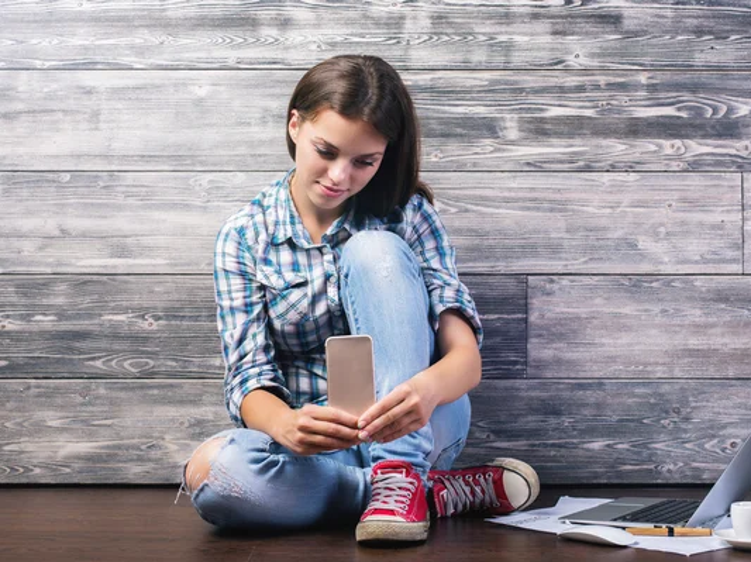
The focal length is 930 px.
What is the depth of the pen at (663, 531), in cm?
136.9
